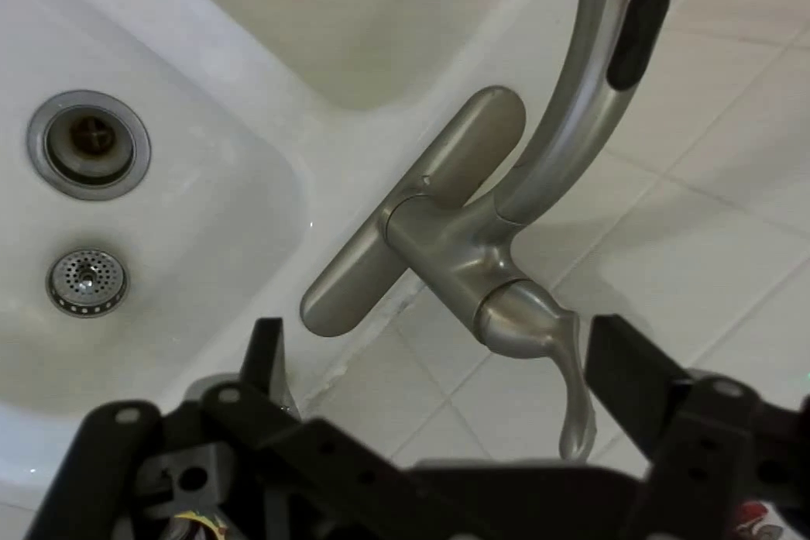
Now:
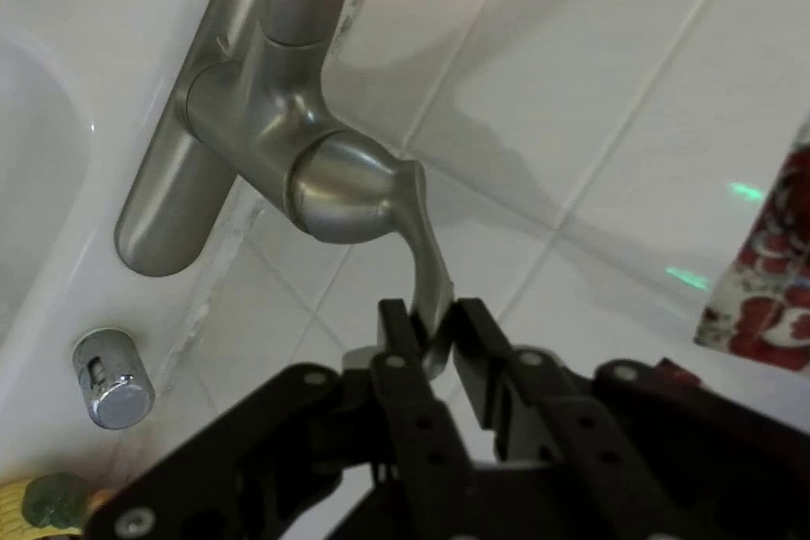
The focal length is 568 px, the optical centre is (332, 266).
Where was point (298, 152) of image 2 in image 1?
[492, 288]
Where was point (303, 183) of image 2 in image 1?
[491, 309]
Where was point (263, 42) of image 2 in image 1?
[491, 214]
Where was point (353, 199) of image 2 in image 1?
[526, 329]
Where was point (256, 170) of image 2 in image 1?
[449, 287]
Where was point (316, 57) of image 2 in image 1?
[518, 229]
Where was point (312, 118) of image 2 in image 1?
[502, 265]
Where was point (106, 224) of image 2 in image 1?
[298, 288]
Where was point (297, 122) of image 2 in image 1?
[491, 265]
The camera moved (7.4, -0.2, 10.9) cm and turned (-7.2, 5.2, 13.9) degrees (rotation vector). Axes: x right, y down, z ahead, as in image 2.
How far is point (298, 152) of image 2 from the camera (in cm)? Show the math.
Same point in image 1: (492, 288)
Lens distortion: small
With the camera's turn undone = (492, 288) rotated by (7.2, -5.2, -13.9) degrees = (431, 185)
Shift in x = 431 − 298 = 133 px
Pixels from centre = 431 − 332 = 99 px
Depth = (focal length × move right − pixels from centre × move ahead) ÷ shift = (568 × 7.4 − 99 × 10.9) ÷ 133 = (4203.2 − 1079.1) ÷ 133 = 3124.1 ÷ 133 = 23.5 cm
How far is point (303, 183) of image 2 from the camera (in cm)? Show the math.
Same point in image 1: (491, 309)
Lens distortion: small
With the camera's turn undone = (491, 309) rotated by (7.2, -5.2, -13.9) degrees = (434, 205)
Shift in x = 434 − 303 = 131 px
Pixels from centre = 434 − 332 = 102 px
Depth = (focal length × move right − pixels from centre × move ahead) ÷ shift = (568 × 7.4 − 102 × 10.9) ÷ 131 = (4203.2 − 1111.8) ÷ 131 = 3091.4 ÷ 131 = 23.6 cm
